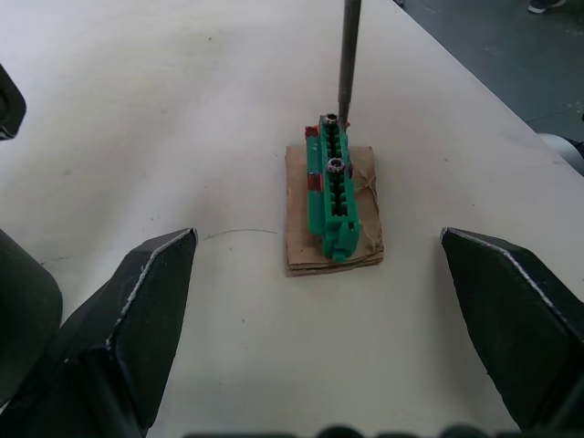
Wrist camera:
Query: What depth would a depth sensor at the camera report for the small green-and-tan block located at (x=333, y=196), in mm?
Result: 100 mm
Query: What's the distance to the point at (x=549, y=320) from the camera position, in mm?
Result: 60 mm
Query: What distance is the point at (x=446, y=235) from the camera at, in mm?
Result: 99 mm
